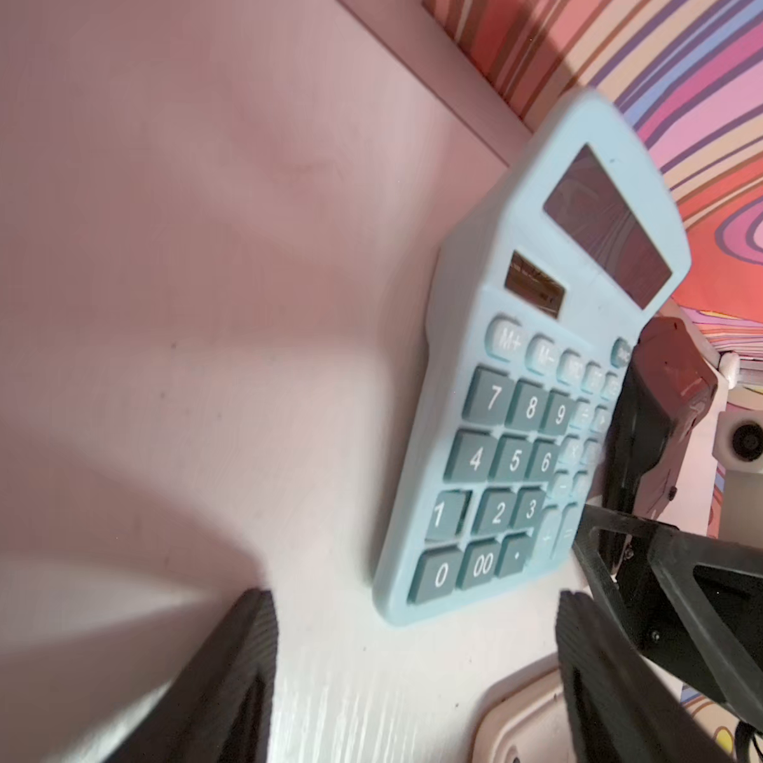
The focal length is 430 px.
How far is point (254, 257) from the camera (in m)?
0.090
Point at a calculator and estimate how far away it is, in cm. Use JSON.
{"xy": [564, 261], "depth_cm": 12.2}
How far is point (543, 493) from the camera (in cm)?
14.9
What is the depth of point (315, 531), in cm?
11.0
